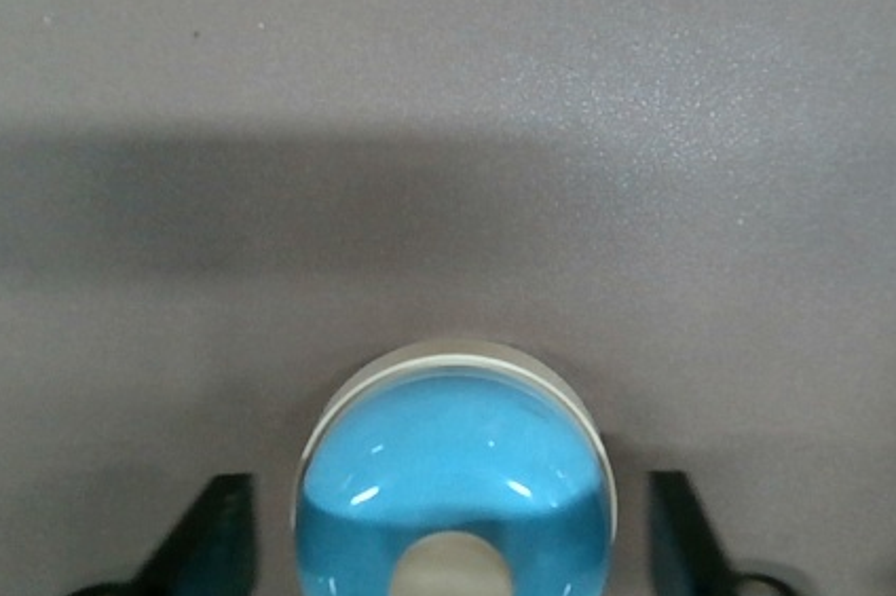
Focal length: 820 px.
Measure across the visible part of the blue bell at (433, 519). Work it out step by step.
Real size ≈ 5.5 cm
Edges: (294, 519), (616, 519)
Apparent size = 616 − 294 = 322 px
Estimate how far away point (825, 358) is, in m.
0.168
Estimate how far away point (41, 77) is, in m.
0.158
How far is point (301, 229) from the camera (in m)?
0.162
